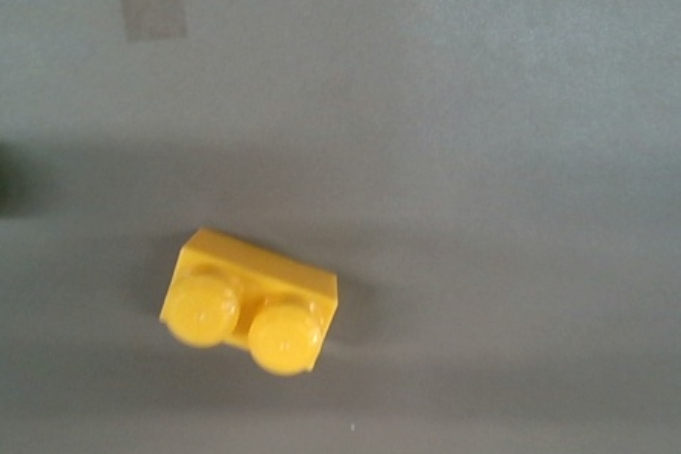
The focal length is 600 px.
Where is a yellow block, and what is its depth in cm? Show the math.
Position in the image: (241, 296)
Opposite edges: (173, 277), (326, 332)
Apparent size = sqrt((326 - 173)**2 + (332 - 277)**2) = 163 px
Physical size ~ 5.9 cm
Distance from the camera = focal length * physical size / apparent size = 600 * 5.9 / 163 = 21.7 cm
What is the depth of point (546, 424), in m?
0.283
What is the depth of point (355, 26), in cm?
22.9
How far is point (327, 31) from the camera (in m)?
0.230
